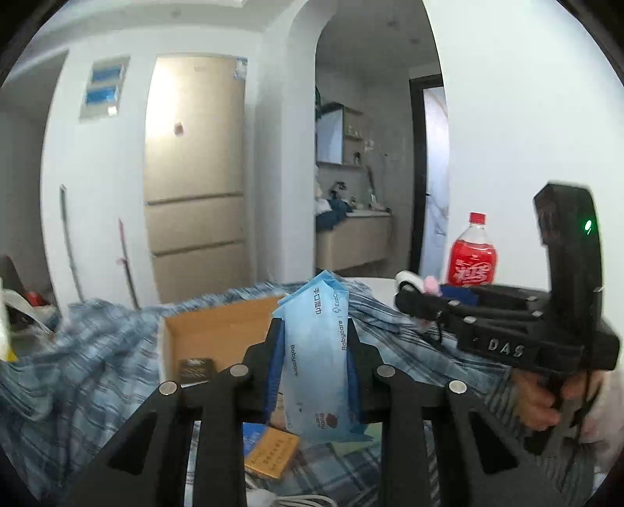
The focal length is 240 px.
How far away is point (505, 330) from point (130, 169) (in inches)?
70.41

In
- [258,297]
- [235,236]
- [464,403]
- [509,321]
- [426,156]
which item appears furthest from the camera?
[426,156]

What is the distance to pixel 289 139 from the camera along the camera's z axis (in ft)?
4.33

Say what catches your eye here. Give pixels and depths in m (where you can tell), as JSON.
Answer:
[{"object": "plaid cloth", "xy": [78, 370]}, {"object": "blue wipes pack", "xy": [317, 362], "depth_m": 0.102}, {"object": "cardboard box", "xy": [218, 335], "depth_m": 0.372}, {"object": "red bottle", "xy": [472, 261], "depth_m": 0.326}]

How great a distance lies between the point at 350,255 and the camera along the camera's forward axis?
1.80m

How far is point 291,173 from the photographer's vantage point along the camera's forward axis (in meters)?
1.39

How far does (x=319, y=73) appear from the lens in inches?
67.25

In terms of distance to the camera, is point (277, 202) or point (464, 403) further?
point (277, 202)

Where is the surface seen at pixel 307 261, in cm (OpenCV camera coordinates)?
(-2.9, -1.3, 161.4)

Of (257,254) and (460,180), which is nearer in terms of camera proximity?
(460,180)

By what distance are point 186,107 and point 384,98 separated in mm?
1935

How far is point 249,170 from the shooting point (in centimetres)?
168.1

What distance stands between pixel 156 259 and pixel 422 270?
81.36 inches

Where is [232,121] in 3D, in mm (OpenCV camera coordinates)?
(-410, -730, 1032)

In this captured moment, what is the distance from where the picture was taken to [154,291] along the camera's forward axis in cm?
142.8

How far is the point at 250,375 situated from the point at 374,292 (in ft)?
1.73

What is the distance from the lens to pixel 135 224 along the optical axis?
1261 mm

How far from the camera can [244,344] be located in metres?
0.35
